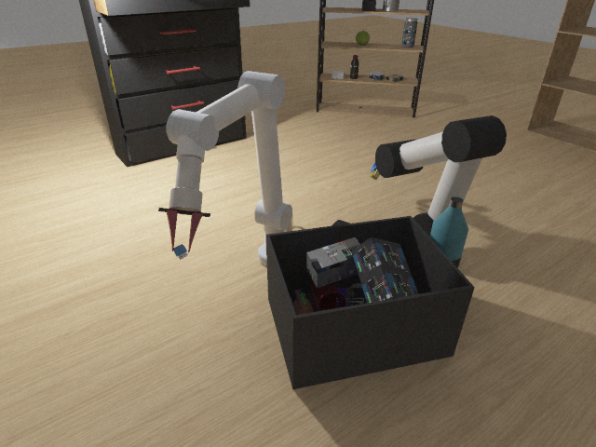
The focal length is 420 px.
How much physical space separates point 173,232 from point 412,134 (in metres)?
1.719

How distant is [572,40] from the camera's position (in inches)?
86.09

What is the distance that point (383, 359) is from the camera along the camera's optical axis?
968 mm

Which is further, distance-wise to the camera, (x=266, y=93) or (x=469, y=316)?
(x=469, y=316)

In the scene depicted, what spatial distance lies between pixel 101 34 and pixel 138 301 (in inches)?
43.32

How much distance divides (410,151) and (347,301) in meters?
0.496

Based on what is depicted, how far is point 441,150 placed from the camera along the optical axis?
1.161 m

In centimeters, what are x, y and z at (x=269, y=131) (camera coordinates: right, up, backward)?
(-7.1, 23.0, -106.3)

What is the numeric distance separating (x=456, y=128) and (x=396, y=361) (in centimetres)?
60.0

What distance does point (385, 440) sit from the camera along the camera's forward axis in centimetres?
85.1

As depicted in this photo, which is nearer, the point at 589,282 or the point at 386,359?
the point at 386,359

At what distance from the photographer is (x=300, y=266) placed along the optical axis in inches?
45.11

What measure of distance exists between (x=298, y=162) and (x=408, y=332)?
1.176m

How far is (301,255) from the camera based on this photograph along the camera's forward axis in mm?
1126

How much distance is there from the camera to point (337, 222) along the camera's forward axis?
1518 mm

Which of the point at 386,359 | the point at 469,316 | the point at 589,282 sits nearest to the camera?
the point at 386,359

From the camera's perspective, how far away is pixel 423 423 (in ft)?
2.893

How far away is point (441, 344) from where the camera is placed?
3.250ft

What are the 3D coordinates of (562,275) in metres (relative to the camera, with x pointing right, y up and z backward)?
(0.807, -0.157, -1.293)

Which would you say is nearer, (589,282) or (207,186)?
(589,282)

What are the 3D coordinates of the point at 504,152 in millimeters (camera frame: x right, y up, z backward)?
(1015, 350, -2087)

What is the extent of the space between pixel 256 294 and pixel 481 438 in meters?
0.644

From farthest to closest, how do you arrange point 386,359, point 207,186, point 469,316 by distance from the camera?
point 207,186 > point 469,316 > point 386,359
